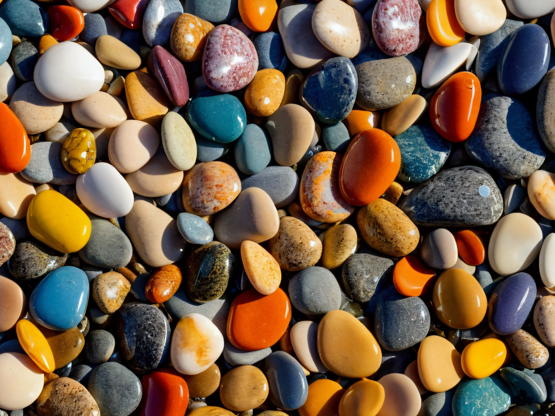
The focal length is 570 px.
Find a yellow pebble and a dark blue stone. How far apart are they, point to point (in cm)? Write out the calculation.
Yellow pebble: pixel (58, 222), depth: about 29.4 cm
Dark blue stone: pixel (523, 60), depth: about 30.6 cm
Offset in the image plane: about 25.9 cm
Depth offset = 30.6 - 29.4 = 1.2 cm
Total distance = sqrt(offset in the image plane^2 + depth offset^2) = sqrt(25.9^2 + 1.2^2) = 25.9 cm
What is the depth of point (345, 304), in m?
0.320
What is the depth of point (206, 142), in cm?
31.6
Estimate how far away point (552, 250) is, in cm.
30.7
